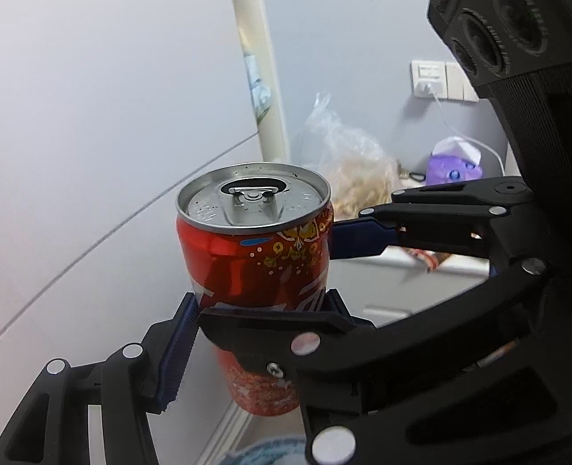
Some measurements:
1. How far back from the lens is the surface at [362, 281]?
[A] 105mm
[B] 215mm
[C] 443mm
C
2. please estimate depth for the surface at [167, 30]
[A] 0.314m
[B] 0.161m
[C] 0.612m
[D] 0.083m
A
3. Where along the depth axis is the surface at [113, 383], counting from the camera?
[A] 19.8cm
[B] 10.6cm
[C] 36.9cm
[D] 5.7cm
D
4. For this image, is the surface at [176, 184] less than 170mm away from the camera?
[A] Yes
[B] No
B
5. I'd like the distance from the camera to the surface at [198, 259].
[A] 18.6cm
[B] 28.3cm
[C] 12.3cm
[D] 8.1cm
D
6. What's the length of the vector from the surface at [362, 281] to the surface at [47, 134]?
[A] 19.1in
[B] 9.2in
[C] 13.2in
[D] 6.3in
A
